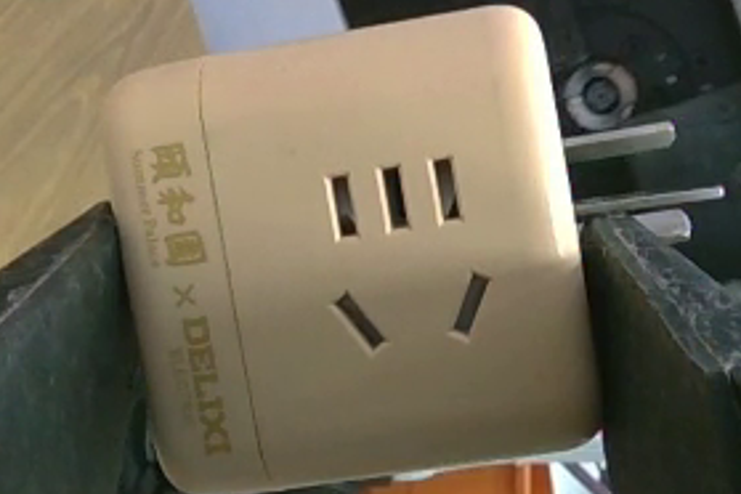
Query: How much is the width of the plug near 343,205?
A) 4.7 in B) 2.2 in
Result: B
Query: I'd like the distance from the camera to the plug near 343,205.
A) 2.7 in B) 0.8 in C) 5.0 in D) 1.4 in
Result: C
